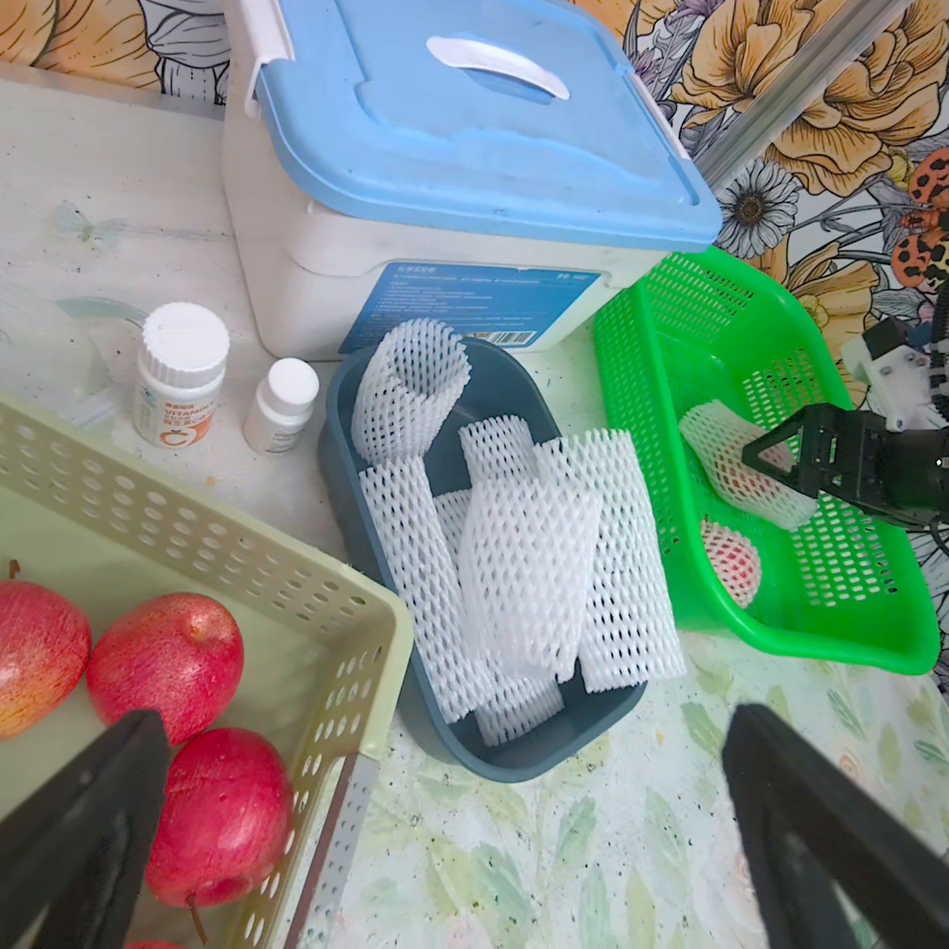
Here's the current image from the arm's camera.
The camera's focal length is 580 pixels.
direction to move the blue-grey tub at (540, 757) to reach the beige basket at (92, 470), left or right: left
Toward the blue-grey tub at (540, 757), the beige basket at (92, 470) must move in the image in this vertical direction: down.
